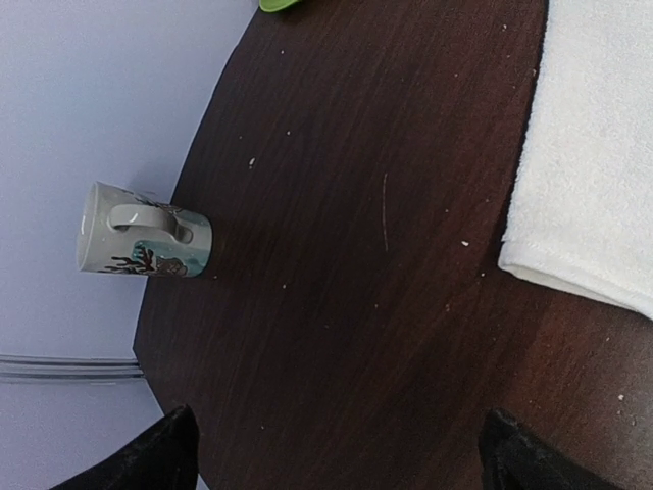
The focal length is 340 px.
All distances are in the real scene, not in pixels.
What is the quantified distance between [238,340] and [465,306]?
0.709 feet

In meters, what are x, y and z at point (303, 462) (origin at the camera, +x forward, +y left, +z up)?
(0.243, 0.026, -0.168)

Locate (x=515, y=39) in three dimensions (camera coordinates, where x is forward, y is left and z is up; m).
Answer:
(0.180, -0.123, 0.148)

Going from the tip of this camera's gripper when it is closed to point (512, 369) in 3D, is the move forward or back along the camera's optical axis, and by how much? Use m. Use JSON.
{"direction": "forward", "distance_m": 0.070}

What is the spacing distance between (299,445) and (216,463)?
145mm

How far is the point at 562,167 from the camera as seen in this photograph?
15.5 cm

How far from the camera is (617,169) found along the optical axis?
135 mm

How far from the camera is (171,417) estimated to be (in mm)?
82

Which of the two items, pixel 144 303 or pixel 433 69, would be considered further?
pixel 144 303

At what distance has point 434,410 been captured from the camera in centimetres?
18.8

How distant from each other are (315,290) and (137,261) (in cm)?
18.6

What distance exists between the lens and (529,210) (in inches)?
6.51

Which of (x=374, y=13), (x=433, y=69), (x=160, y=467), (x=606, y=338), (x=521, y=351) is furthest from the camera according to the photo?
(x=374, y=13)

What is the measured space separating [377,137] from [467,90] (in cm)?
7.6

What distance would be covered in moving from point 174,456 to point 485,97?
0.796ft

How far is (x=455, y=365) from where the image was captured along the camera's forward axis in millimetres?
184

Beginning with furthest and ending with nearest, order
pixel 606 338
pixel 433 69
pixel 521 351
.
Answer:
1. pixel 433 69
2. pixel 521 351
3. pixel 606 338

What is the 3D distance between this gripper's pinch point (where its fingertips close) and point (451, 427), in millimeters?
120

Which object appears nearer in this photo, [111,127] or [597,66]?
[597,66]

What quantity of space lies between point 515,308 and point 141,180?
1.543 ft

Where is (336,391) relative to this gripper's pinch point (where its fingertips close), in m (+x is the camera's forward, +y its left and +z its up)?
(0.141, 0.001, -0.045)

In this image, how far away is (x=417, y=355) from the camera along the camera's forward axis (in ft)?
0.658

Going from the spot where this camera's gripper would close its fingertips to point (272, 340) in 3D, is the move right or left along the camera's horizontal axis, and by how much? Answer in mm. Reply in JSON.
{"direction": "left", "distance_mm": 54}

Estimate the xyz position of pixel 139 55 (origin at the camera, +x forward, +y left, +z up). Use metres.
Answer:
(0.343, 0.254, 0.259)

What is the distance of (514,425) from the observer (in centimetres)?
7.6

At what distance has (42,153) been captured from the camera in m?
0.310

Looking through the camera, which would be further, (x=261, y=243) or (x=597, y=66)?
(x=261, y=243)
